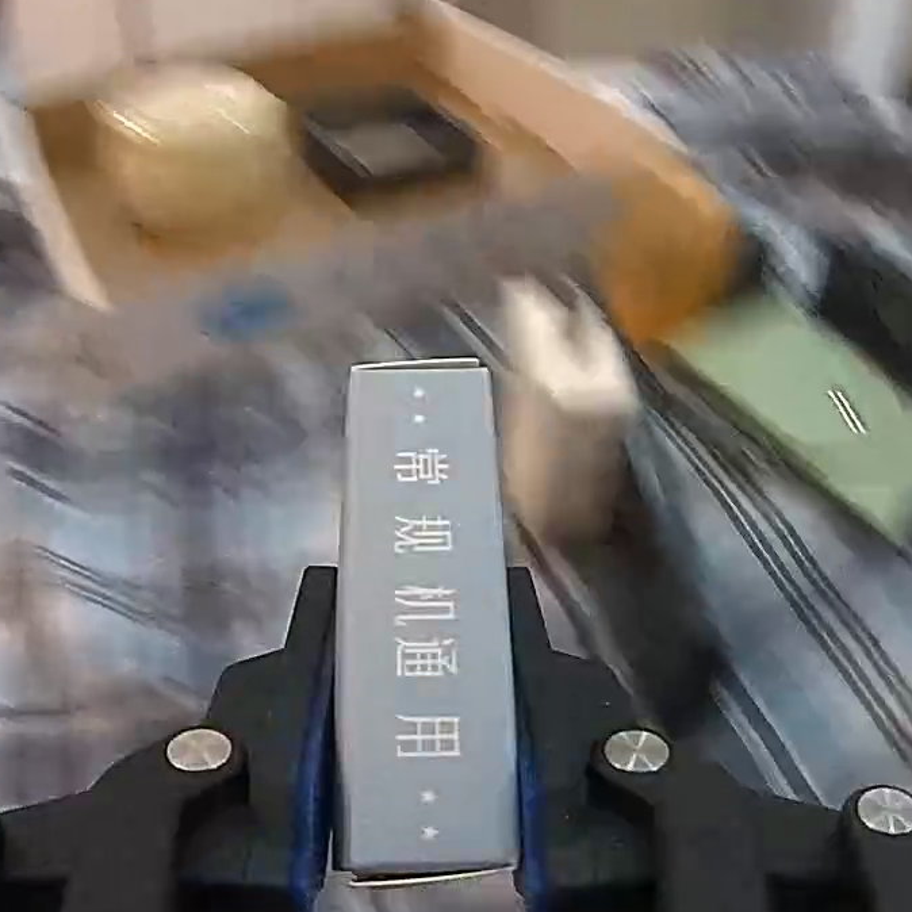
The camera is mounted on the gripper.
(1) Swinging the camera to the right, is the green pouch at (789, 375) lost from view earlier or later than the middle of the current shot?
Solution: Later
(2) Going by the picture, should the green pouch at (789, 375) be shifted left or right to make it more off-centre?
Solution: Right
